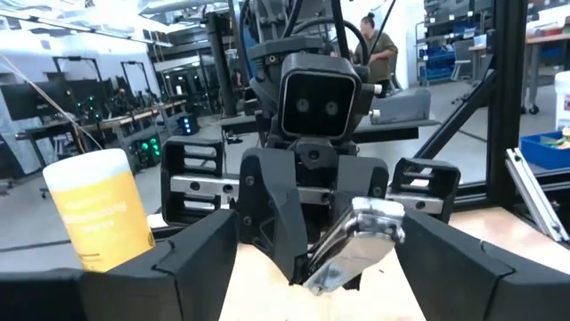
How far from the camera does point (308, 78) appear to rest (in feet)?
0.57

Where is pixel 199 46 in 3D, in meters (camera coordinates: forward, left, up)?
(5.330, 1.637, 2.161)

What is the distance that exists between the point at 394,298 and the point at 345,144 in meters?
0.26

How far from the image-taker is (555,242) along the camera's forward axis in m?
0.40

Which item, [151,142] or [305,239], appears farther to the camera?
[151,142]

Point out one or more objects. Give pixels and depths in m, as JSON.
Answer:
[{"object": "flat silvery packet", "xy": [361, 235], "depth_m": 0.080}]

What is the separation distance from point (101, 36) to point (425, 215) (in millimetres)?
6080

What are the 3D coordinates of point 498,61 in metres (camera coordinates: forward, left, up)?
(0.433, -0.320, 0.154)

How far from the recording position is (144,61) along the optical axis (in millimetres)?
5182

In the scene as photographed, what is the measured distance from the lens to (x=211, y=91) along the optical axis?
17.939ft

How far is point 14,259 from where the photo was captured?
2.44 metres

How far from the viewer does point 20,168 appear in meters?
4.51

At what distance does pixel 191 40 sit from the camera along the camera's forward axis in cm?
529.3

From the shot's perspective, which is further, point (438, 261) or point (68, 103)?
point (68, 103)

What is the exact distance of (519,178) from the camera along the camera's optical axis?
0.46m

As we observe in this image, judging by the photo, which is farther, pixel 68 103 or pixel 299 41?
pixel 68 103

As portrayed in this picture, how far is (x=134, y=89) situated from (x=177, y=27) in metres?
1.38

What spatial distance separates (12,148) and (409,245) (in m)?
6.10
